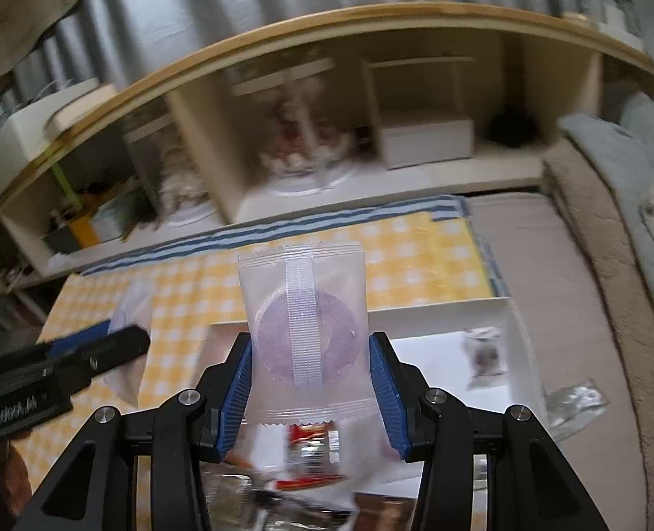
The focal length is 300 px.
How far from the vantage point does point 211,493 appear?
17.9 cm

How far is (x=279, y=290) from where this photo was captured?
0.100m

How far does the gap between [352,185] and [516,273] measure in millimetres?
280

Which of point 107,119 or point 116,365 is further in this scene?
point 107,119

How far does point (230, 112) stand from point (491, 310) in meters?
0.497

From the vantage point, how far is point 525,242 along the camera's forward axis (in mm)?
341

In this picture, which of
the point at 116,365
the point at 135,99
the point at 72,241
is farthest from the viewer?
the point at 72,241

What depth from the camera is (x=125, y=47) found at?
16.84 inches

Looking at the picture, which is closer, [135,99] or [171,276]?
[135,99]

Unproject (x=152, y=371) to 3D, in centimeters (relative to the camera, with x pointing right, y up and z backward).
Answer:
(-21.0, -13.0, -29.8)

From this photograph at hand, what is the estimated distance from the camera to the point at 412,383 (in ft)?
0.276

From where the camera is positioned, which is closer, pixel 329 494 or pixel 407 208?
pixel 329 494

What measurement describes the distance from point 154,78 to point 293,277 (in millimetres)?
377

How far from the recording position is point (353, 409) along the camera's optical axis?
0.106 meters

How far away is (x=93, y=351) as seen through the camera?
4.02 inches

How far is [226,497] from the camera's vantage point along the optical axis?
0.580 ft

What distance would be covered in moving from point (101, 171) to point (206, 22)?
0.502 metres

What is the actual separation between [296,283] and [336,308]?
0.016m

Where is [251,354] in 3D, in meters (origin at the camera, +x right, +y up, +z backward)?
(-0.026, -0.032, -0.099)

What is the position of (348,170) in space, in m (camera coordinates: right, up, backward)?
(0.038, 0.162, -0.487)

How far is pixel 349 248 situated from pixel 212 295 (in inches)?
11.71

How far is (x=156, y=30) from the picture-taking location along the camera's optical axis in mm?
421

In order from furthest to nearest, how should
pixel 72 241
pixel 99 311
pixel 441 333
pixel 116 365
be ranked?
pixel 72 241 → pixel 99 311 → pixel 441 333 → pixel 116 365
